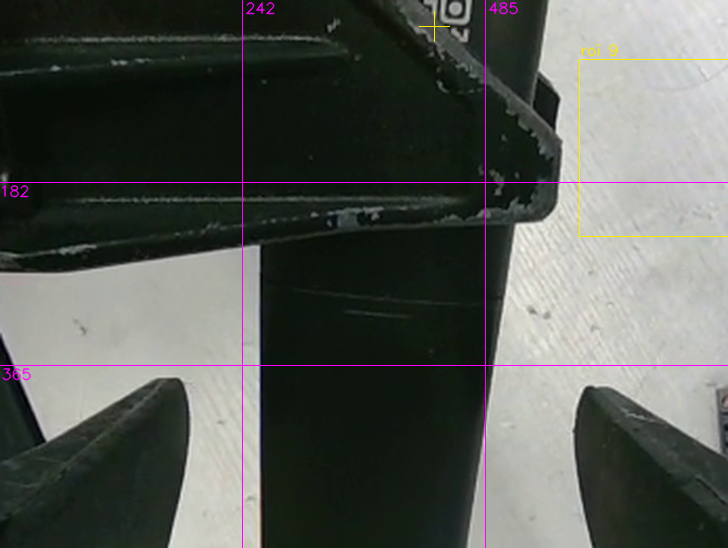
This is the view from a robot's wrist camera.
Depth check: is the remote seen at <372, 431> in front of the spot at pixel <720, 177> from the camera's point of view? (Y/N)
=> Y
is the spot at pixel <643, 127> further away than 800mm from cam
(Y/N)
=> N
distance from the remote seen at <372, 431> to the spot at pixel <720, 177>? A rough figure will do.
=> ~253mm
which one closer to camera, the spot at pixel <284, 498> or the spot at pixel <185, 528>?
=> the spot at pixel <284, 498>
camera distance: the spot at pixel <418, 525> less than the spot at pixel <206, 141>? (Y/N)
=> N
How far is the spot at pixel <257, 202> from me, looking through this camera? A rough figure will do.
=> ~116mm
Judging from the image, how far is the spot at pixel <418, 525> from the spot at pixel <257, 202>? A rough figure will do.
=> ~68mm
